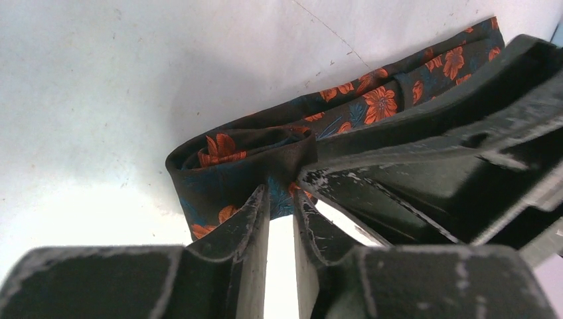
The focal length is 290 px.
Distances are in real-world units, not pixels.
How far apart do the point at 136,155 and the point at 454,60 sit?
308 mm

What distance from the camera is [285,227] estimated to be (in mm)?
222

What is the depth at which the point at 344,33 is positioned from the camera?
0.677 ft

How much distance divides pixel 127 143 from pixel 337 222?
0.185m

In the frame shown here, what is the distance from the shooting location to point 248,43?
0.164 m

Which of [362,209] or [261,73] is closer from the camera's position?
[362,209]

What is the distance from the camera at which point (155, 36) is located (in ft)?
0.442

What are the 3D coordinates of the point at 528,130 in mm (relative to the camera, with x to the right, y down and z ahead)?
(80, -10, 93)

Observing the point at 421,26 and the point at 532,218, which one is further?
the point at 421,26

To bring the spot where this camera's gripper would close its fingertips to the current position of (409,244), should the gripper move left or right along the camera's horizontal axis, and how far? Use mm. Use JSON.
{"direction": "right", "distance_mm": 64}

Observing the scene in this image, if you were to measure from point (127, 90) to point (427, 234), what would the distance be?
158mm

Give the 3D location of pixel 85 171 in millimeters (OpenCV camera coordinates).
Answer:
(-92, 5, 131)

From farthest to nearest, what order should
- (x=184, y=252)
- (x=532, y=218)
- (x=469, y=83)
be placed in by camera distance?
(x=469, y=83) → (x=532, y=218) → (x=184, y=252)

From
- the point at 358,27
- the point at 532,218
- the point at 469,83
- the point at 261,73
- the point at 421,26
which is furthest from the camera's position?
the point at 421,26

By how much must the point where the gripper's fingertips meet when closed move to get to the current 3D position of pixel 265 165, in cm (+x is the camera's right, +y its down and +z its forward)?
(-0.6, -1.5, -1.1)

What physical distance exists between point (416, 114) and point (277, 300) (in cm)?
18.6

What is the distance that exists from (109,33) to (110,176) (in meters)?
0.066

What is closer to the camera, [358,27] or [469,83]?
[469,83]

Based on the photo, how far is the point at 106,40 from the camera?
0.124 meters

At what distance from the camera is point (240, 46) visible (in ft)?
0.530

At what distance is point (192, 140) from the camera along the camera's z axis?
0.149 metres

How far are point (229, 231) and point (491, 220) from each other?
10.1 centimetres

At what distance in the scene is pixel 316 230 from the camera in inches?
3.51

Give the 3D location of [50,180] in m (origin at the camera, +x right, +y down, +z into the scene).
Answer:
(-0.103, 0.009, 0.125)

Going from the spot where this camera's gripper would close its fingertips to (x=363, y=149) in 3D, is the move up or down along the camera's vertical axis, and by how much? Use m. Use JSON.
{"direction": "up", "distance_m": 0.023}

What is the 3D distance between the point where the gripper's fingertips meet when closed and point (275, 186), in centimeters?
0.7

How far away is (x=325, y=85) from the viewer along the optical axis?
209 mm
